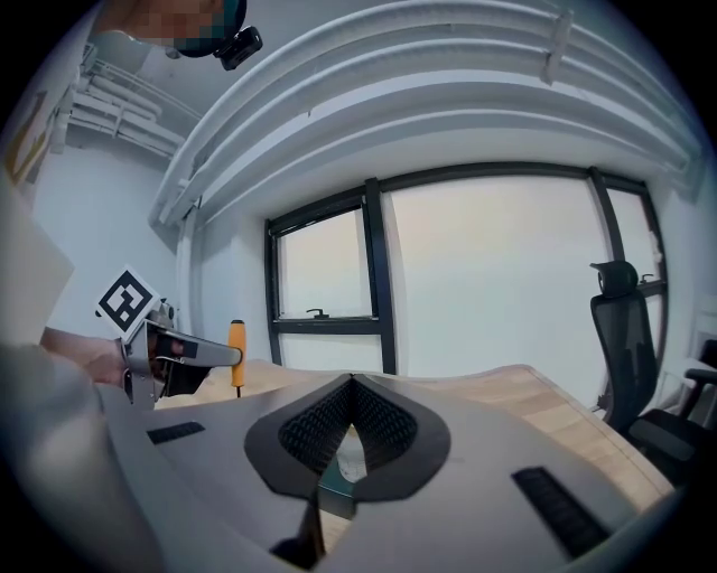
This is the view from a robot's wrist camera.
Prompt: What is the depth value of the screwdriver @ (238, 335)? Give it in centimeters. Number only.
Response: 21.1

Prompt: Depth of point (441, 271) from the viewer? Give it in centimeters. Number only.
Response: 86.0

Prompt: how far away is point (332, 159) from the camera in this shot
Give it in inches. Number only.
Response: 29.7

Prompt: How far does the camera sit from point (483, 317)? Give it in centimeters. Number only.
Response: 77.2

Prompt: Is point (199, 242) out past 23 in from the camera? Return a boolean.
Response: true

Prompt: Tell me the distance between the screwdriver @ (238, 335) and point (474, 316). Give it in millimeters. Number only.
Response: 992

